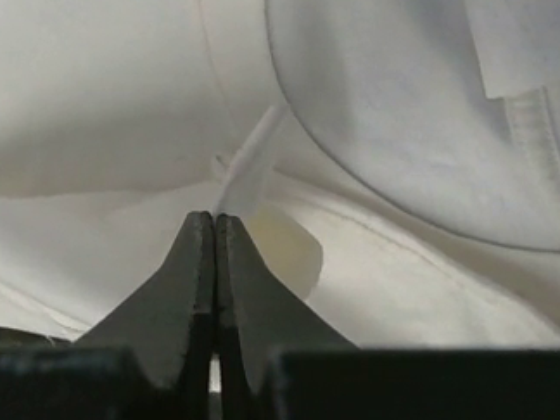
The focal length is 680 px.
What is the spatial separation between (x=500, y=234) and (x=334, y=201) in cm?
5.4

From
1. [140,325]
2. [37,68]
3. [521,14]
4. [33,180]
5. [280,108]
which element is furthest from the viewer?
[33,180]

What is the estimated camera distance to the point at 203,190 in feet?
0.836

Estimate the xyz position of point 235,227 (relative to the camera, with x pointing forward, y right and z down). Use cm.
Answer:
(13.5, -0.9, 0.3)

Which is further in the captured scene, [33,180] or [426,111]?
[33,180]

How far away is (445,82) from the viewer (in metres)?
0.194

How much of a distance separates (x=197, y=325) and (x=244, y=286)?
0.016 m

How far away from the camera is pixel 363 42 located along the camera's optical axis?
0.639 feet

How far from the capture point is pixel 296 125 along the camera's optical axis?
22.1cm

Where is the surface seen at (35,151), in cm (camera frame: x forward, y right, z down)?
(27.6, -10.3, -2.4)

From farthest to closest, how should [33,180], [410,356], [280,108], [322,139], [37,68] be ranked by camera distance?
[33,180], [37,68], [322,139], [280,108], [410,356]

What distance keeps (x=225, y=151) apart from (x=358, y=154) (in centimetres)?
4.8

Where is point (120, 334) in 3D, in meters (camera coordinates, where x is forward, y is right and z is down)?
(0.084, -0.020, 0.015)

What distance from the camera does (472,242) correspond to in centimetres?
22.8

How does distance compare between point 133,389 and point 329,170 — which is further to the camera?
point 329,170

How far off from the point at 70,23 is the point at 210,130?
62 millimetres

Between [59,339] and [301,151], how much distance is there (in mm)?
195

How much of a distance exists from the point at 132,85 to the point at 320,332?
0.170 meters

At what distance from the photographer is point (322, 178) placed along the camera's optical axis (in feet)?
0.761

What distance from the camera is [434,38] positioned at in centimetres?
18.6

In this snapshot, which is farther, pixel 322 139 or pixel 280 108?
pixel 322 139

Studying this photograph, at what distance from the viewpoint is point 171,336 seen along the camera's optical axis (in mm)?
84

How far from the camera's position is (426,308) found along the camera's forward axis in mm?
247
